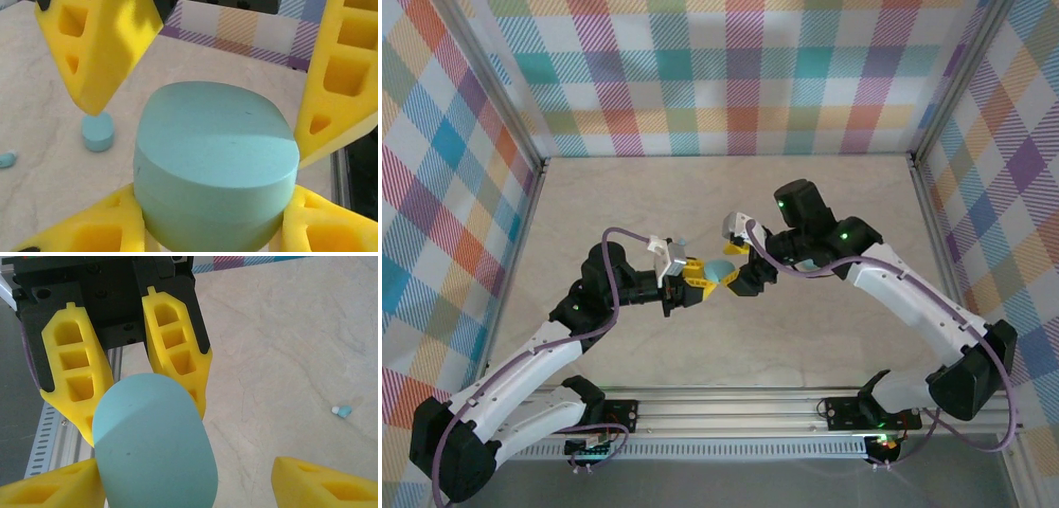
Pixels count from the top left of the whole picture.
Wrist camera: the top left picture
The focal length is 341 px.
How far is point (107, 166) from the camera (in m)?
0.43
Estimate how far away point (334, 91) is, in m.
0.10
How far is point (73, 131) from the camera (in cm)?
47.0
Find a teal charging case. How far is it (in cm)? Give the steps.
Location: (216, 167)
Edge pixels: (134, 162), (295, 182)
Size in pixels = sqrt((295 - 134)**2 + (182 - 162)**2) = 162 px
True size ~ 3.4 cm
Depth = focal length * true size / size in pixels = 341 * 3.4 / 162 = 7.2 cm
